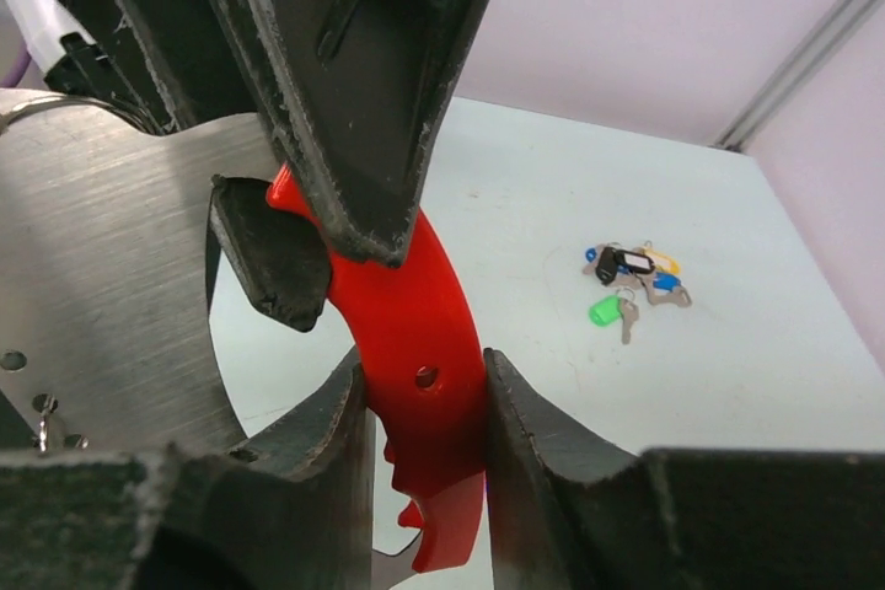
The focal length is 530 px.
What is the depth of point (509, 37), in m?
0.670
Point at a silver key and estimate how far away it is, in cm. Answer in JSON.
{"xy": [627, 307], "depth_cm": 53.0}
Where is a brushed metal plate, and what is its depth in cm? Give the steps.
Pixel: (70, 220)
Opposite edges: (63, 419), (97, 109)
Span in pixels = sqrt((97 - 63)^2 + (419 - 109)^2) = 312 px
Real span: about 5.9 cm
Depth = focal length * real span / span in pixels = 530 * 5.9 / 312 = 10.0 cm
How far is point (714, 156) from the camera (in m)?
0.745
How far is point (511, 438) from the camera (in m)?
0.086
